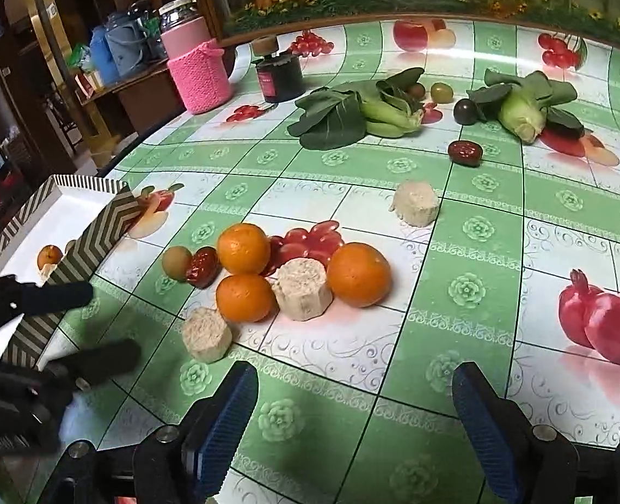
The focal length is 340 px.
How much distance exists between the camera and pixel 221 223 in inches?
10.07

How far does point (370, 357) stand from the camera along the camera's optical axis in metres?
0.154

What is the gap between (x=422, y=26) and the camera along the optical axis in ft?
1.233

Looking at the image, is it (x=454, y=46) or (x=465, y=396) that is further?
(x=454, y=46)

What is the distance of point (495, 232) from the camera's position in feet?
0.610

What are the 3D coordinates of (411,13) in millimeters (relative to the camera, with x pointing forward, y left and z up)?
(905, -312, 835)

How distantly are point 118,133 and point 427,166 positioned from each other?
2197 millimetres

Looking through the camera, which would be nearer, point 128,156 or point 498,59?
point 498,59

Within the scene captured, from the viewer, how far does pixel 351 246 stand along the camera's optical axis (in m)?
0.165

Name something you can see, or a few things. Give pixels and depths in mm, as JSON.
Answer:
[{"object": "red date", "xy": [203, 266], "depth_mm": 207}, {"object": "pink knitted jar", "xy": [198, 72], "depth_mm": 414}, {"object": "dark jar", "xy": [281, 77], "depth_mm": 384}, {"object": "brown round fruit", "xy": [176, 262], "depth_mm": 211}, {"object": "dark plum", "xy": [466, 112], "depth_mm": 273}]

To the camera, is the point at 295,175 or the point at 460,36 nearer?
the point at 295,175

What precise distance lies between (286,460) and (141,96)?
67.05 inches

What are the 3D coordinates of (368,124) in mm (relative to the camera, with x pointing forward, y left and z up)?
(285, -50, 116)

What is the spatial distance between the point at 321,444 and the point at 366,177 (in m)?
0.189

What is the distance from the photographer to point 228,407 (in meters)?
0.087

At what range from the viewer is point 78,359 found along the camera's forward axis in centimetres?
11.8

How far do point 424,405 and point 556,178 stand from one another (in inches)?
8.11

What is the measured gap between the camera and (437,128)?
284mm
